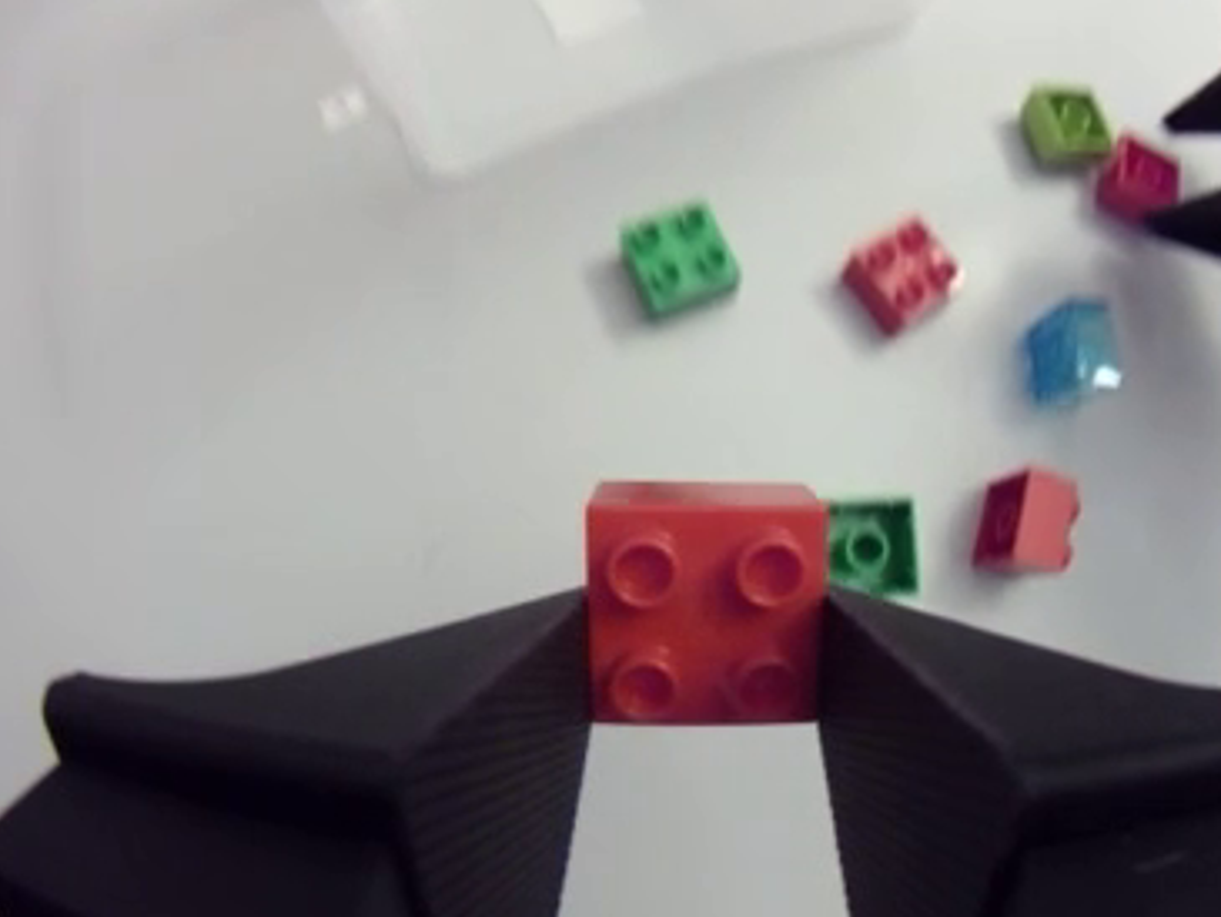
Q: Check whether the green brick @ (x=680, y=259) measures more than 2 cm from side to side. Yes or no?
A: yes
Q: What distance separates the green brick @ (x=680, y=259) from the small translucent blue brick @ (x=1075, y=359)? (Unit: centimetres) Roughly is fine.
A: 14
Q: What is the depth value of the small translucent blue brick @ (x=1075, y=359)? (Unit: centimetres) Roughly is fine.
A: 24
